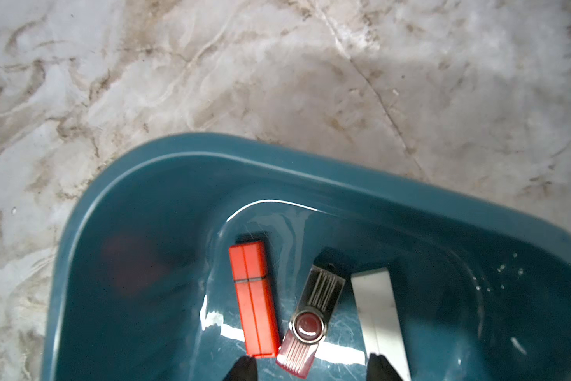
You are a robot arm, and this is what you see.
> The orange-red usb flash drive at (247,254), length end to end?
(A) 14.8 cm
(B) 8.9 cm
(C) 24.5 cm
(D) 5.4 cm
(D) 5.4 cm
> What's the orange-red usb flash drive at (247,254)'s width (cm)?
1.7 cm
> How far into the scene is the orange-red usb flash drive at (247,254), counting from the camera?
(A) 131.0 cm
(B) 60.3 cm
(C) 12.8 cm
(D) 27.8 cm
(C) 12.8 cm
